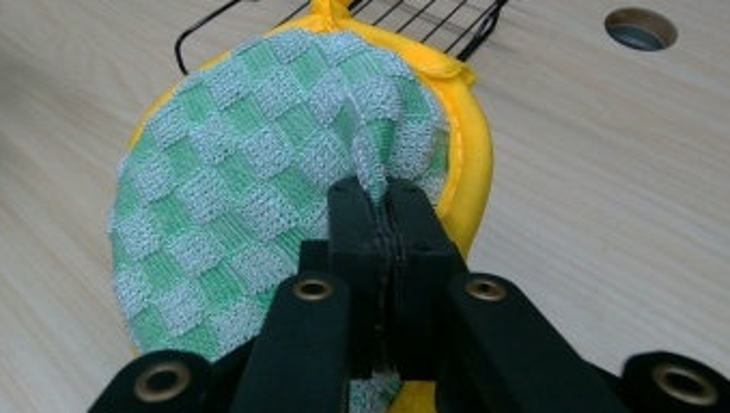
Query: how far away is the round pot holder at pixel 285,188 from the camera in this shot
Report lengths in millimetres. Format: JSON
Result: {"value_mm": 122}
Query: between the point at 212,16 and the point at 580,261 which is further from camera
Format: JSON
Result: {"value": "point at 212,16"}
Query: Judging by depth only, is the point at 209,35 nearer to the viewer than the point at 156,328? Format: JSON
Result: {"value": false}
